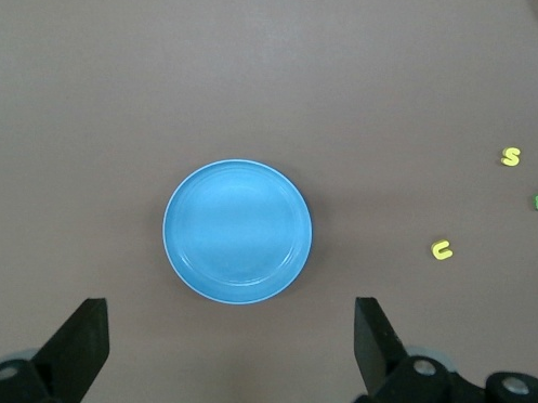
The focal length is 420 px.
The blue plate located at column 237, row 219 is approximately 197 mm in width.
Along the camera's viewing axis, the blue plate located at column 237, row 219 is 573 mm out.
